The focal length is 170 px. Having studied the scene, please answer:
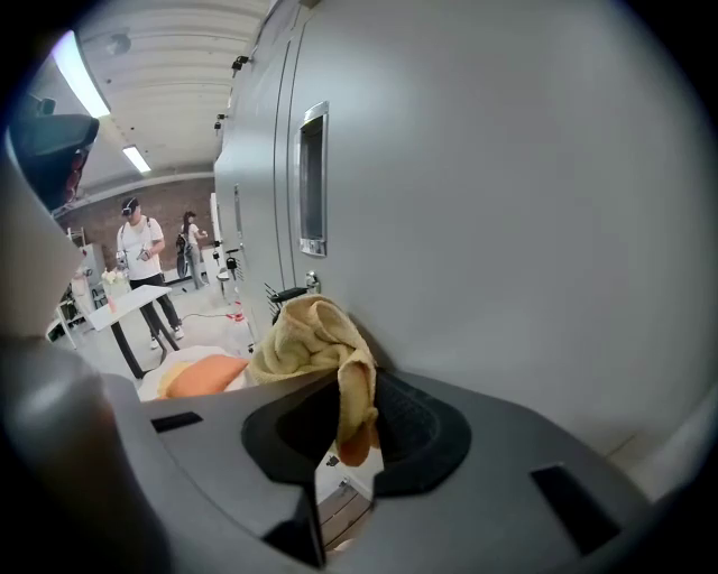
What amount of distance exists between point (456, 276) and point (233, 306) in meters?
2.920

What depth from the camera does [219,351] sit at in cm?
119.9

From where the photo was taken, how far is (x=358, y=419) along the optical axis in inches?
3.57

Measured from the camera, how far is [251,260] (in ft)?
0.916

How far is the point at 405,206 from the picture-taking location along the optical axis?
0.068 m

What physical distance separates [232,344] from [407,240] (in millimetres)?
1655

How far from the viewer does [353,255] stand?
0.098 meters

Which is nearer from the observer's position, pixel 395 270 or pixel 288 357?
pixel 395 270

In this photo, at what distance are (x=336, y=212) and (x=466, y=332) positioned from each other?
0.094 metres

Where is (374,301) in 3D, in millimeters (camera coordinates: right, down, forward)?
(8, 9, 96)

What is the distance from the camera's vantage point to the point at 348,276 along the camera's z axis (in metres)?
0.106

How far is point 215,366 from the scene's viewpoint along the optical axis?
939mm

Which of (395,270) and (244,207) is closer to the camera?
(395,270)

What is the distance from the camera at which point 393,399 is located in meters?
0.081

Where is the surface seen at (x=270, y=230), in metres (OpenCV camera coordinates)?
(-0.104, -0.064, 0.178)

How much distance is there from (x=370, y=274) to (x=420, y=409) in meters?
0.072

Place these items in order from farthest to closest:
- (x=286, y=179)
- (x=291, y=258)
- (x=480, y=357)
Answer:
(x=291, y=258), (x=286, y=179), (x=480, y=357)
